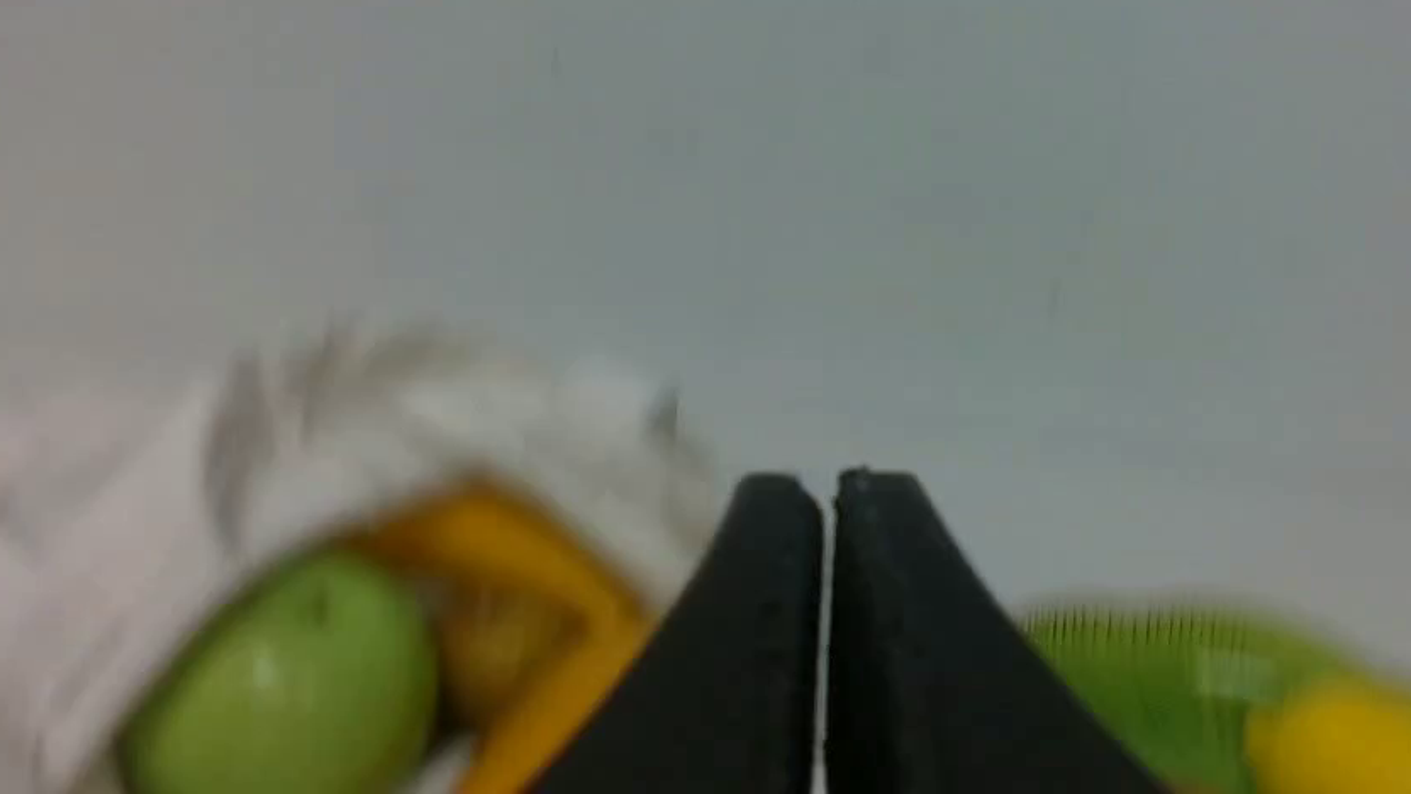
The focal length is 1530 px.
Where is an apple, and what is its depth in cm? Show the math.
Position in the image: (287, 711)
Opposite edges: (170, 672), (435, 672)
Size in the image = 435 - 170 = 265 px
Actual size ~ 6.2 cm
Distance = focal length * actual size / size in the image = 1530 * 6.2 / 265 = 35.8 cm
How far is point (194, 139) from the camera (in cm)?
58.0
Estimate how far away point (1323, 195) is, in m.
0.593
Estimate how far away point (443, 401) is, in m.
0.420
